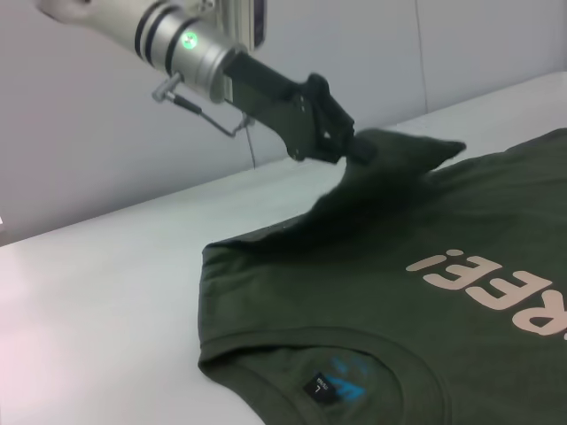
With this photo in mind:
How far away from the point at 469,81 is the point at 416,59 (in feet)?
0.47

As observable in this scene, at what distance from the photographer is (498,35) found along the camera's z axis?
1109mm

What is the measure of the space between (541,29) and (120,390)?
3.774 ft

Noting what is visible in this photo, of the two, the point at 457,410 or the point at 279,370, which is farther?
the point at 279,370

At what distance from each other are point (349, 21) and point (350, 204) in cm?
52.4

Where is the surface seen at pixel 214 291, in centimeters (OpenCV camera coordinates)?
(-6.1, 6.5, 44.7)

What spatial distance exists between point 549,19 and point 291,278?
1.01 metres

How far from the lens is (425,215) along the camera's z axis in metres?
0.52

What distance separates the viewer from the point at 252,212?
67.1cm

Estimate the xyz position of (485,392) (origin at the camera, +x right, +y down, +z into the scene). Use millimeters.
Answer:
(101, 92, 278)

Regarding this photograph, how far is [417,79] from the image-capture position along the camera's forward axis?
1.05 m

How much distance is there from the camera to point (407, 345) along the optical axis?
328mm

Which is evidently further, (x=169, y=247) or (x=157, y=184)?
(x=157, y=184)

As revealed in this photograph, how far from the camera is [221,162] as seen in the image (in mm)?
908

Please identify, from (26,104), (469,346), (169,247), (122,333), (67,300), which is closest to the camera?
(469,346)

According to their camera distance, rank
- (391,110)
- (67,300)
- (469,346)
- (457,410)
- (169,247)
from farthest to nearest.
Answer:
(391,110) → (169,247) → (67,300) → (469,346) → (457,410)

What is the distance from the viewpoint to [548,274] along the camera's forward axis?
37.8 centimetres

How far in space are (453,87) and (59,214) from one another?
2.535ft

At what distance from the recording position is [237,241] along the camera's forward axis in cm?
53.6

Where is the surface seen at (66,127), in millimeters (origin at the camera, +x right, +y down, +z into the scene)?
(-322, -126, 784)

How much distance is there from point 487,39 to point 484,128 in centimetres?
35.7

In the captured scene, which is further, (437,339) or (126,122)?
(126,122)

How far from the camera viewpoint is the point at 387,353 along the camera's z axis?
1.061 ft
